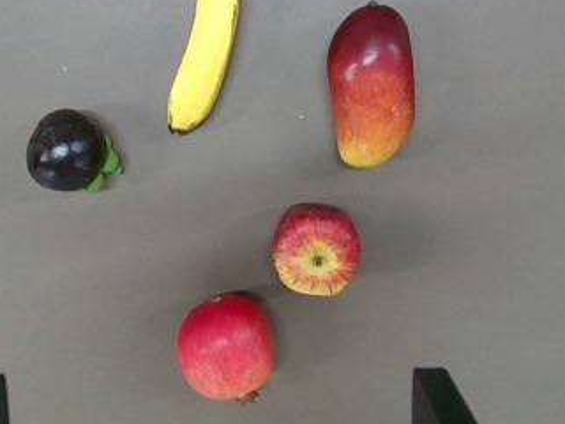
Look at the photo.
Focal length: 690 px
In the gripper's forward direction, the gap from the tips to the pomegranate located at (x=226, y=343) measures 13.3 in.
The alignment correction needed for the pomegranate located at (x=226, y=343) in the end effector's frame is 0.5 in to the left and 5.1 in down.
